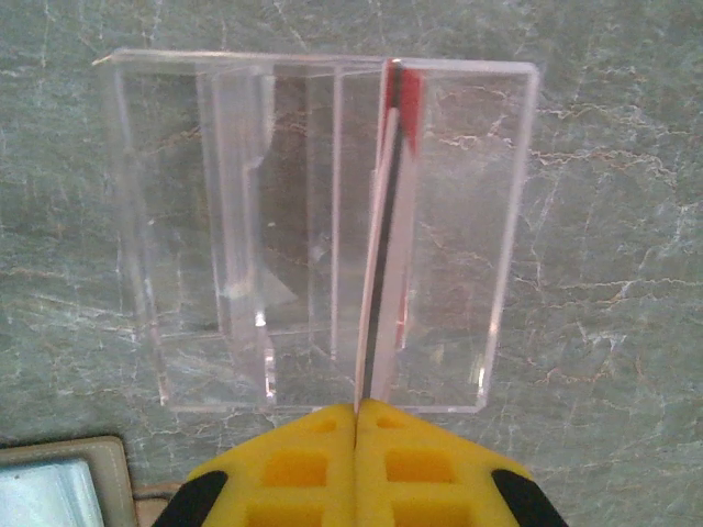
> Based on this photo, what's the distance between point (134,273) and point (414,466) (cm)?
Somewhere around 13 centimetres.
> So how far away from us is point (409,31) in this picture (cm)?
It's roughly 15 centimetres from the lens.
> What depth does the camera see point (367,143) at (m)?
About 0.16 metres.
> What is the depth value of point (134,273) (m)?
0.16 metres, roughly.
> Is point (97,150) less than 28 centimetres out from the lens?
yes
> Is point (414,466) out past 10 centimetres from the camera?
no
